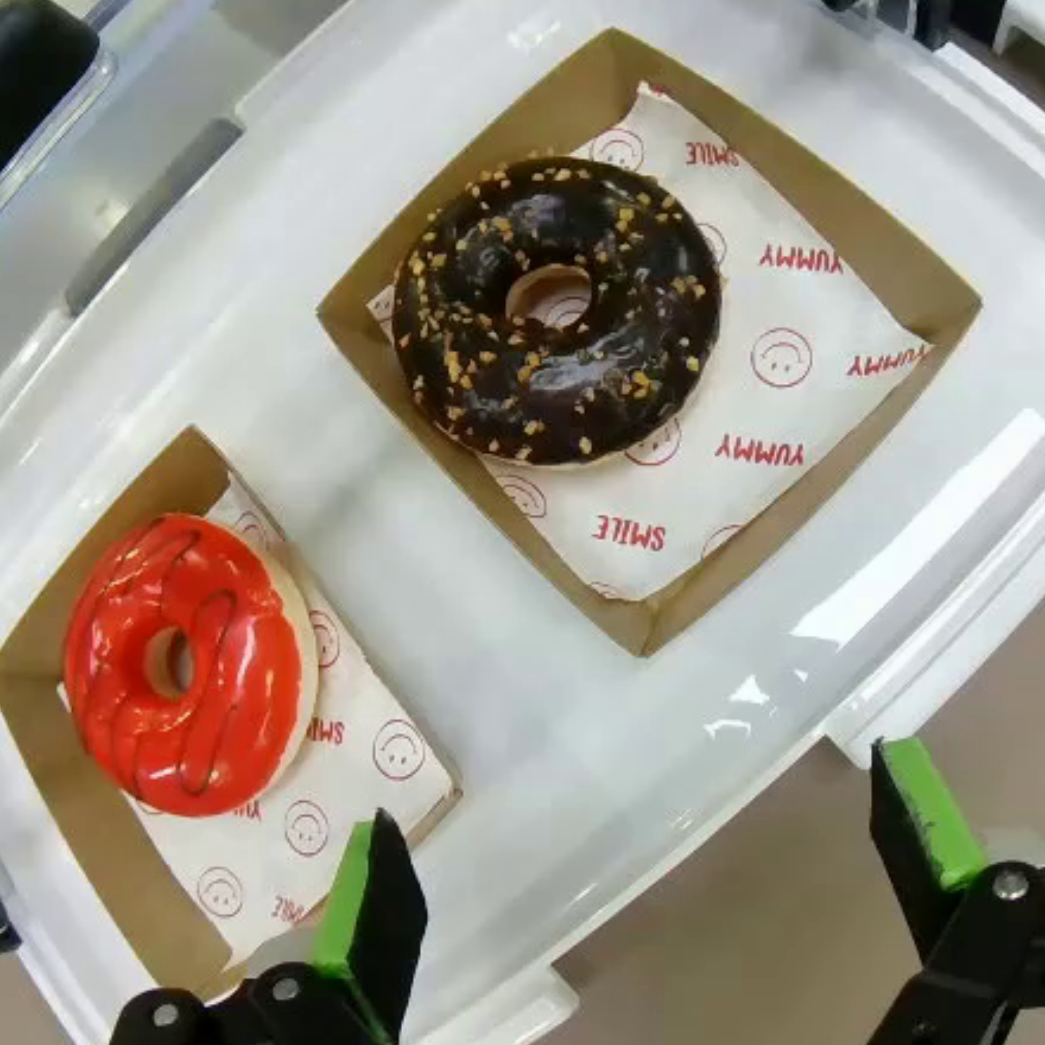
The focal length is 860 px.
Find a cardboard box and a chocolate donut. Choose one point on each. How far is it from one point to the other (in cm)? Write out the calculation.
Cardboard box: pixel (585, 93), depth ≈ 24.1 cm
Chocolate donut: pixel (528, 390), depth ≈ 22.0 cm
Offset in the image plane ≈ 9.8 cm
Depth offset = 24.1 − 22.0 = 2.1 cm
Total distance = √(offset in the image plane² + depth offset²) = √(9.8² + 2.1²) = 10.0 cm
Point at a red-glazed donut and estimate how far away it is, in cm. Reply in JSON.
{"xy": [200, 751], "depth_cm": 23.4}
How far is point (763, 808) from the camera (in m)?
0.232
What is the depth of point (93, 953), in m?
0.260
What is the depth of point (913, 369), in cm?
22.4
